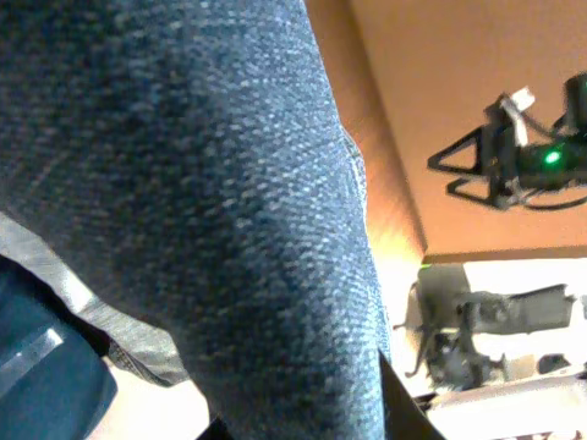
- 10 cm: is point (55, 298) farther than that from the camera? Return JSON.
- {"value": true}
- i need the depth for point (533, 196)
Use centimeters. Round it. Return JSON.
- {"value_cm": 46}
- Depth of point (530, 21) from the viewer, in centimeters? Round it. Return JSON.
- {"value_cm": 69}
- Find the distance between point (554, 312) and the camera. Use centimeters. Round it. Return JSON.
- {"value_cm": 233}
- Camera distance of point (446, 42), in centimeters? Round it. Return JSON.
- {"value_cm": 78}
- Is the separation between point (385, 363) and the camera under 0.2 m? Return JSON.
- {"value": true}
